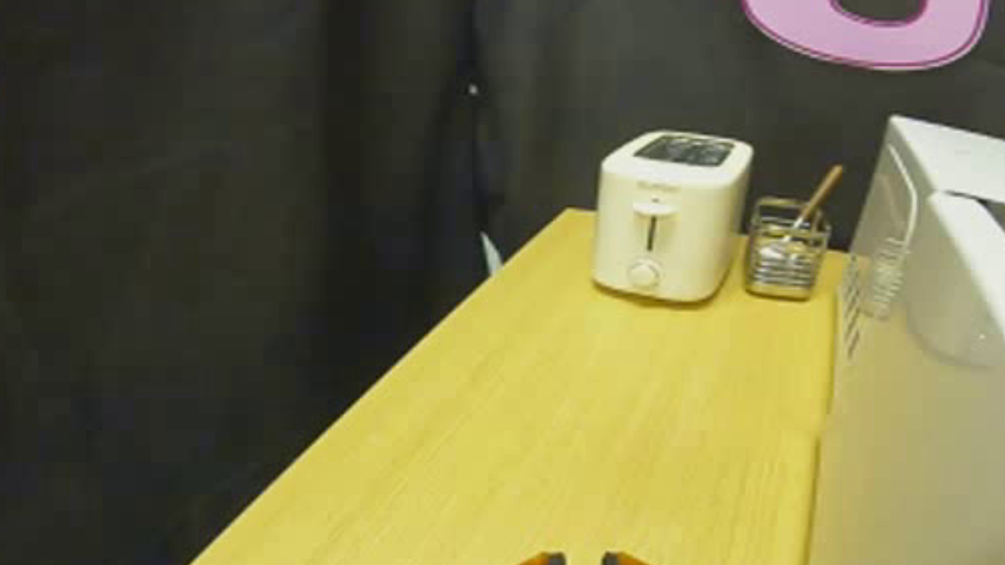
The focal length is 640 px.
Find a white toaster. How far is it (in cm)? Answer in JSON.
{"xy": [670, 200], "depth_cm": 54.2}
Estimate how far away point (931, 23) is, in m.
0.537
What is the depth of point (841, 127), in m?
0.658
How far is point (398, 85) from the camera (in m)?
0.624
